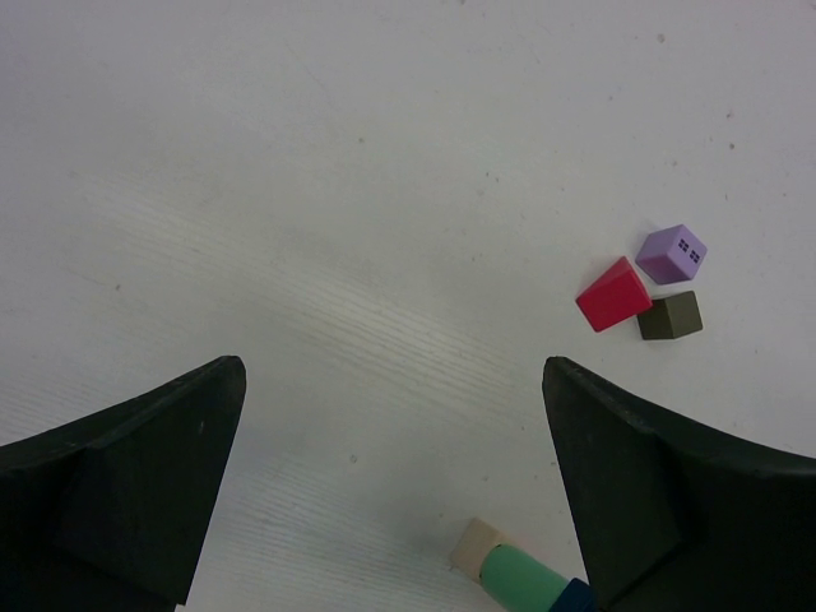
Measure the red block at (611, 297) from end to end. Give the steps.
Physical span ≈ 4.1 cm
Edge pixels: (585, 314), (639, 280)
Apparent span = √((639 - 585)² + (314 - 280)²) = 64 px
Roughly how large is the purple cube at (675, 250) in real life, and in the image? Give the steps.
Physical span ≈ 4.0 cm
Edge pixels: (650, 276), (692, 234)
Apparent span = √((692 - 650)² + (276 - 234)²) = 59 px
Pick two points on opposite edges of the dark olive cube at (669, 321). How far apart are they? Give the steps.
Physical span ≈ 2.8 cm
Edge pixels: (664, 298), (674, 338)
Apparent span = √((674 - 664)² + (338 - 298)²) = 41 px
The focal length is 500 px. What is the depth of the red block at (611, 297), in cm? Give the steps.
Depth = focal length · physical span / apparent span = 500 · 4.1 / 64 = 32.0 cm
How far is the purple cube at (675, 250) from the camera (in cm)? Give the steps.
Depth = focal length · physical span / apparent span = 500 · 4.0 / 59 = 33.9 cm
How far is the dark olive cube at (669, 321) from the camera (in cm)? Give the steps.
Depth = focal length · physical span / apparent span = 500 · 2.8 / 41 = 34.1 cm
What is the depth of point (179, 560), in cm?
11.1
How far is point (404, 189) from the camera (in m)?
0.305
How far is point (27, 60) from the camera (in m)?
0.239
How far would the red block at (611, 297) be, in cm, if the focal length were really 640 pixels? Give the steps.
Depth = focal length · physical span / apparent span = 640 · 4.1 / 64 = 41.0 cm
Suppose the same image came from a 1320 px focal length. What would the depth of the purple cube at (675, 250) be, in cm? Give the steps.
Depth = focal length · physical span / apparent span = 1320 · 4.0 / 59 = 89.5 cm
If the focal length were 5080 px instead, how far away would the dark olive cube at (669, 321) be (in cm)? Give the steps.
Depth = focal length · physical span / apparent span = 5080 · 2.8 / 41 = 346.9 cm
